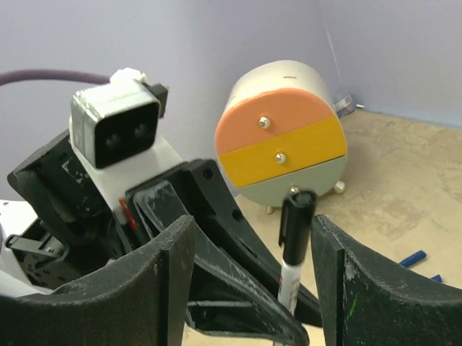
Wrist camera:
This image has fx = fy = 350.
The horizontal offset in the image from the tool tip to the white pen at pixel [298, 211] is 1.9 centimeters to the right.
